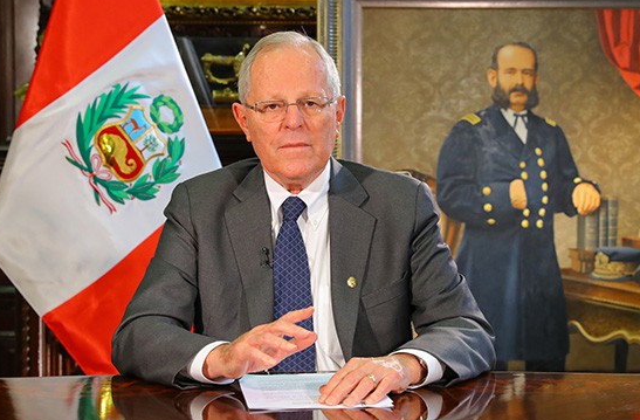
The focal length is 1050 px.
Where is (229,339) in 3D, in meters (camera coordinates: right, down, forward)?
(-0.21, 0.30, 2.45)

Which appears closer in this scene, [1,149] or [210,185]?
[210,185]

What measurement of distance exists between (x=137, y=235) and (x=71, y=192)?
0.26 m

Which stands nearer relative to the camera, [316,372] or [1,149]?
[316,372]

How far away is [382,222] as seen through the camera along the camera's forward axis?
254 centimetres

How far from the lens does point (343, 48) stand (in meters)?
3.82

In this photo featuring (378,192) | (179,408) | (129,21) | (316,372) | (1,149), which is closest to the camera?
(179,408)

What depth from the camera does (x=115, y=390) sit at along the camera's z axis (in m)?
1.98

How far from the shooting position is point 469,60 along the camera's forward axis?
3907mm

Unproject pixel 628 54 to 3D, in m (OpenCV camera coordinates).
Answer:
(1.15, -0.58, 3.91)

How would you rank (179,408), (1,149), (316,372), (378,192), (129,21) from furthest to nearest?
(1,149), (129,21), (378,192), (316,372), (179,408)

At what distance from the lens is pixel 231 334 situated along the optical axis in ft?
8.02

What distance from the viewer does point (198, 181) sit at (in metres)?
2.62

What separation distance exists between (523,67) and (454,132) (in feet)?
1.15

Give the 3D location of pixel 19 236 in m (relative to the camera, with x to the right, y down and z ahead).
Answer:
(-0.97, 0.09, 3.39)

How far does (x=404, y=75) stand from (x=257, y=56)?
60.4 inches

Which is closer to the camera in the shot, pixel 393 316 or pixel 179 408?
pixel 179 408

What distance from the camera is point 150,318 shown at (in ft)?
7.46

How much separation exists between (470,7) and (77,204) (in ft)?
5.24

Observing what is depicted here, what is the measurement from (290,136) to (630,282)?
1.92 m

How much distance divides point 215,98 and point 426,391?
2373 millimetres

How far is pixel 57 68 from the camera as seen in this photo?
3.48 m

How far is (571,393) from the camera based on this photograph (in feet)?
6.36
